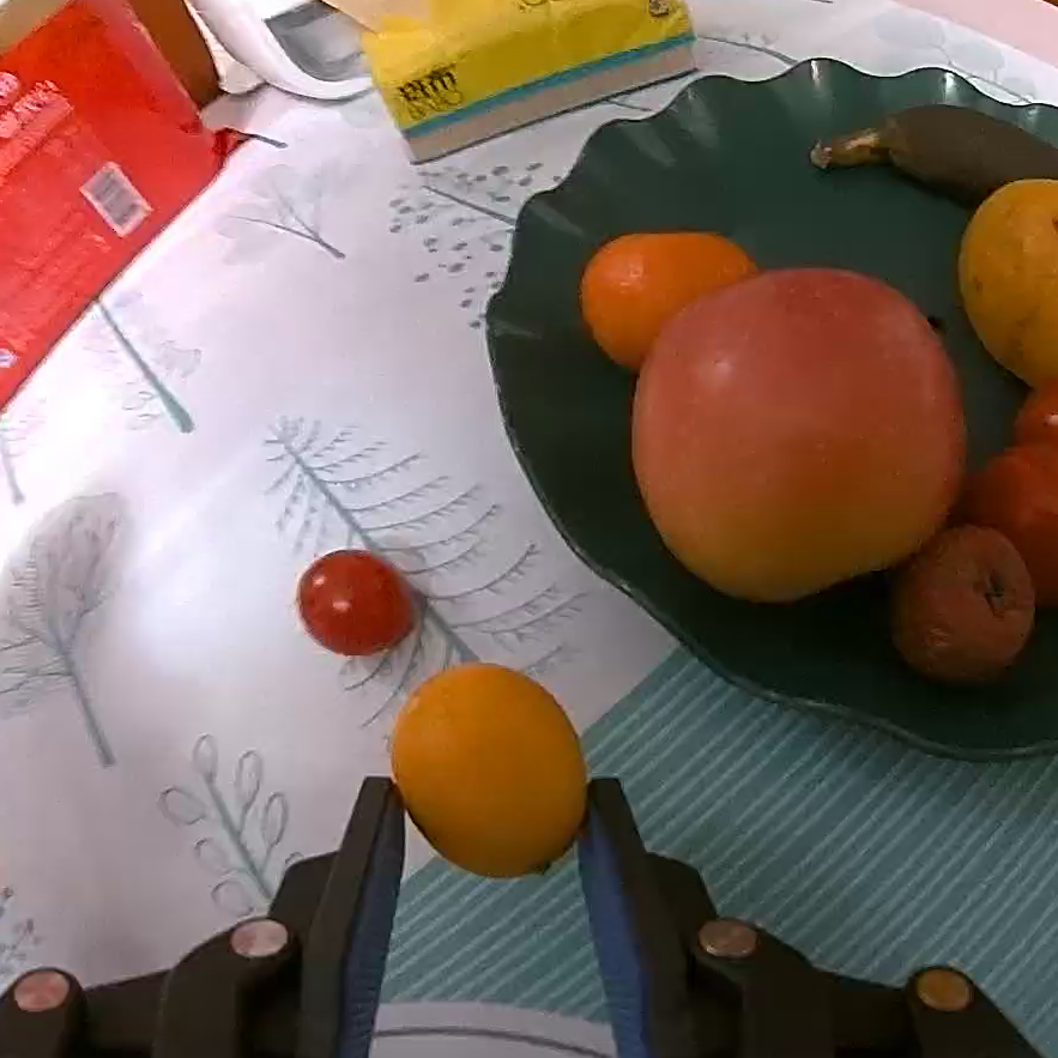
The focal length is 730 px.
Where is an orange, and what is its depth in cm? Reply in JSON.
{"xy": [489, 769], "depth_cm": 10.7}
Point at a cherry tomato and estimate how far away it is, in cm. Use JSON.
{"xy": [356, 608], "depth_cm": 17.2}
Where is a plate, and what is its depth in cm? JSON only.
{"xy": [736, 191], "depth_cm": 20.3}
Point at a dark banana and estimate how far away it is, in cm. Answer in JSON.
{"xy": [962, 153], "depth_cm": 15.8}
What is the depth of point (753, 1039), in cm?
6.1
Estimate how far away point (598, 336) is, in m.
0.171
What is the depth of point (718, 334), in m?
0.114
